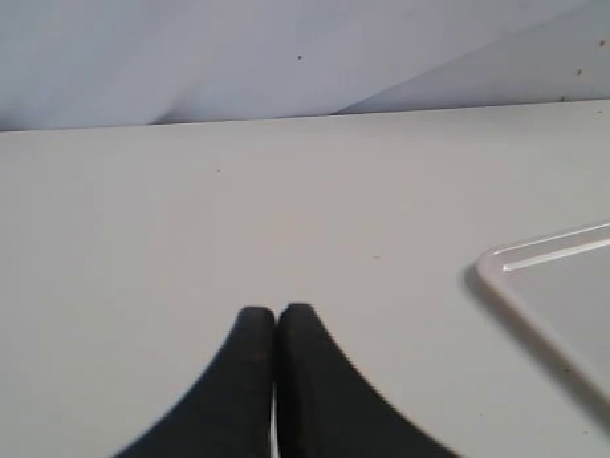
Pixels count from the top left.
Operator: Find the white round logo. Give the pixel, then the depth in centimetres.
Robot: I can't answer that: there isn't a white round logo in the photo.
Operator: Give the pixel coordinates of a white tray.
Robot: (540,263)
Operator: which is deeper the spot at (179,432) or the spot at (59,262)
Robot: Probably the spot at (59,262).
